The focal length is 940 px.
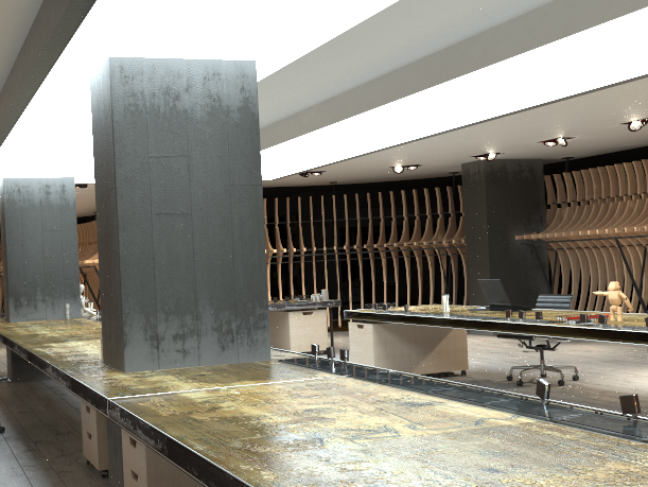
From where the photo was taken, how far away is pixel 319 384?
4404mm

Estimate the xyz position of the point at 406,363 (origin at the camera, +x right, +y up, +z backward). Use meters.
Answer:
(0.87, -1.26, -10.00)

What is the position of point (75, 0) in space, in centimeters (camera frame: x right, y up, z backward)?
(-111, 109, -414)

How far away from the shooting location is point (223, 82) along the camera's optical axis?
5.53 meters

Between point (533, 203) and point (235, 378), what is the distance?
11.3m

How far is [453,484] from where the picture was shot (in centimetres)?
240

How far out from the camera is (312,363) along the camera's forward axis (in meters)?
5.21

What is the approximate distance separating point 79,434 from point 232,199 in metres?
3.07

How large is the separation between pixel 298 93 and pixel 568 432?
555cm

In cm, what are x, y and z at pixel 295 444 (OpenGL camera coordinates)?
(-9, -64, -299)

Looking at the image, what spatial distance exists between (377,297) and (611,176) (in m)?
8.95

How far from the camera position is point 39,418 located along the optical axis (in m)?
8.43

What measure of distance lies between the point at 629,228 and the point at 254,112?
869 centimetres

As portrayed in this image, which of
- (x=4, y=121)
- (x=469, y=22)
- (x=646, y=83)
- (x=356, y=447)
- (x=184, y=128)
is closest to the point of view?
(x=356, y=447)

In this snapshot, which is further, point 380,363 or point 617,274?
point 617,274

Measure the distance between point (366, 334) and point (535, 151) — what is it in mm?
5537

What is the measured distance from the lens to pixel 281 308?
42.3 feet

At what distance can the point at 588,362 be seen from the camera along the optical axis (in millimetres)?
11062

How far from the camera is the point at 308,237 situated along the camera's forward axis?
2182 cm

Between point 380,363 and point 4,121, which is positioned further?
point 380,363

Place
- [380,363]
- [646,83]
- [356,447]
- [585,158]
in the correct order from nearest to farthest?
[356,447] → [646,83] → [380,363] → [585,158]

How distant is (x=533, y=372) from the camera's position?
1030 cm

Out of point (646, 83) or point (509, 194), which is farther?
point (509, 194)
